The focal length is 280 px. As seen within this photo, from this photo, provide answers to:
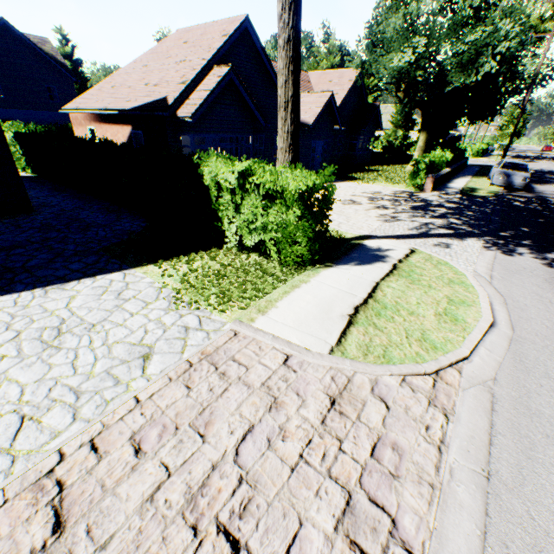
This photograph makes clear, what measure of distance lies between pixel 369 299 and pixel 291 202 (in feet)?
8.20

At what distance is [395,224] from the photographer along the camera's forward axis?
33.8 ft

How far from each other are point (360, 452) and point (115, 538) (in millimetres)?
2314

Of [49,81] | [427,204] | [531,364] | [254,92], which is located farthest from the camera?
[49,81]

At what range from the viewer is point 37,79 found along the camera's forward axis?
30.7 meters

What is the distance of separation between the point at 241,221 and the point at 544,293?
23.2 ft

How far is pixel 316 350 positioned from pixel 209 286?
266 centimetres

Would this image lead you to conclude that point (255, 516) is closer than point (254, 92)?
Yes

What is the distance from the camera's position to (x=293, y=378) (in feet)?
12.3

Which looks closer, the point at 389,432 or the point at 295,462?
the point at 295,462

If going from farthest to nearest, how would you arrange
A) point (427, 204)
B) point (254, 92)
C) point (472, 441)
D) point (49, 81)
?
point (49, 81)
point (254, 92)
point (427, 204)
point (472, 441)

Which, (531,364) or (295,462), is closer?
(295,462)

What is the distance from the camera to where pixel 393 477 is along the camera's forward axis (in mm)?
2734

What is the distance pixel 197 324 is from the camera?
15.6 feet

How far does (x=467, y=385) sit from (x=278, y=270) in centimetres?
411

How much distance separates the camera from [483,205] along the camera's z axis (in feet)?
44.7

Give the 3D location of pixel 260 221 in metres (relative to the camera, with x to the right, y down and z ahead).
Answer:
(-0.39, -1.34, 6.67)

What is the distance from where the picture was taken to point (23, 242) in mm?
7488

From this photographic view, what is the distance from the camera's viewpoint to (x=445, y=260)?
7.32 metres

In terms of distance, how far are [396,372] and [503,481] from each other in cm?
143

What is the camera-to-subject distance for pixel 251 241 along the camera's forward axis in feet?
24.5

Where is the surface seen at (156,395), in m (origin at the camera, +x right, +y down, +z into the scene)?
(-1.52, 1.49, 3.49)

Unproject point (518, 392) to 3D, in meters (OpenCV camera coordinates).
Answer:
(3.27, 1.56, 3.74)
